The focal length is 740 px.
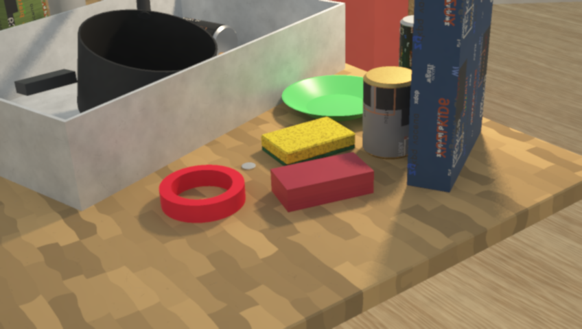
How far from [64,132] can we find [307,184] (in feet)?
0.962

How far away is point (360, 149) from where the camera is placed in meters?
1.034

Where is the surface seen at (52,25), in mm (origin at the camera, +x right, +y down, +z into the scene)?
(-412, -240, 1272)

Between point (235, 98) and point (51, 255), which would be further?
point (235, 98)

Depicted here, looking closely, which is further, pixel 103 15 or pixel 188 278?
pixel 103 15

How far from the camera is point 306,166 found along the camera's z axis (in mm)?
923

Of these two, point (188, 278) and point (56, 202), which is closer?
point (188, 278)

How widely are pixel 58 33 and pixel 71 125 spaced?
0.486 meters

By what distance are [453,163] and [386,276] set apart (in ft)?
0.685

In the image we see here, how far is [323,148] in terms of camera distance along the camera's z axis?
3.298 feet

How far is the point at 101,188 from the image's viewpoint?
92.4 centimetres

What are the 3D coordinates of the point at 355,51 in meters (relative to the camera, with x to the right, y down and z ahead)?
(0.252, -0.439, 2.862)

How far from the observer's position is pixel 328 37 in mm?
1260

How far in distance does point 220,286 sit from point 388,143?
1.122ft

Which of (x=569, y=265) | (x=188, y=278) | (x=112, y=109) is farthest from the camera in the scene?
(x=569, y=265)

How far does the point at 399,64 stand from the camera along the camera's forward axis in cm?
115.2

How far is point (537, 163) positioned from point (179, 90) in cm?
48.8

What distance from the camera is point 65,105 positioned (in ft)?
3.970

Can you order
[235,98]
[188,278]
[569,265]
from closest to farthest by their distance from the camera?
[188,278] → [235,98] → [569,265]

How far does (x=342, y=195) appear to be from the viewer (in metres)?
0.905

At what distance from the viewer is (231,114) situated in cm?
109.8

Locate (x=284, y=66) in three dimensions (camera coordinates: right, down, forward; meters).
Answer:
(-0.010, -0.158, 1.177)

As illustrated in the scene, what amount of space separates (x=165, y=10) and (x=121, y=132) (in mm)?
614
